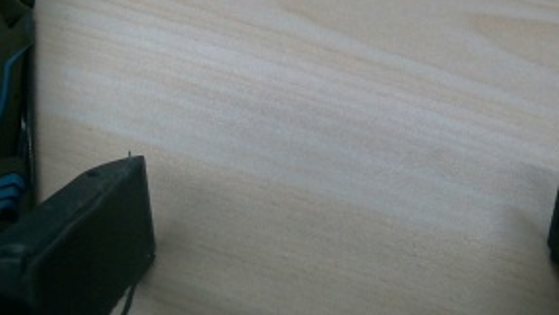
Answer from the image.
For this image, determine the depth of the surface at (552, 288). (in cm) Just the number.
9.2
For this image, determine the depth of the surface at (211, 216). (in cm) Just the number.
10.5
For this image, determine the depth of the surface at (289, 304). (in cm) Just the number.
9.5
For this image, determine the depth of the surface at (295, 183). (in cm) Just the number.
10.6
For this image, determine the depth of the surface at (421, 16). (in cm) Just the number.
12.3
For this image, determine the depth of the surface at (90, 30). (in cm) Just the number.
13.0
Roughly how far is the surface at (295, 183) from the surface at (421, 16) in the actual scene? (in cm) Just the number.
6.5
